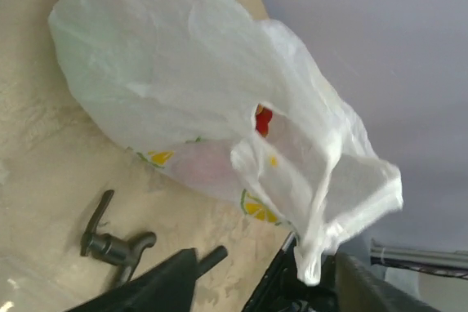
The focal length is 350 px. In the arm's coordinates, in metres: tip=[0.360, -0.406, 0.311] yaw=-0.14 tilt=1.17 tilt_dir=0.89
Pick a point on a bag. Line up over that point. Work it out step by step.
Bag: pixel (173, 65)
Where the gripper would land: (34, 235)
Gap right in the picture ≈ 0.043 m
Gap up in the picture ≈ 0.137 m
Picture right, in the arm's axes = (cos(yaw), sin(yaw)) = (cos(-0.14), sin(-0.14)) = (0.990, -0.140)
Picture up, in the arm's axes = (-sin(yaw), cos(yaw)) = (0.140, 0.990)
Move = gap right × picture right + gap up × picture up = 0.043 × (0.990, -0.140) + 0.137 × (0.140, 0.990) = (0.062, 0.130) m
Target = tip + move = (0.360, -0.406) + (0.062, 0.130) = (0.422, -0.276) m
Length of the move = √(0.062² + 0.130²) = 0.144 m
Lined up before moving (within 0.02 m)? 0.144 ≥ 0.02, so no
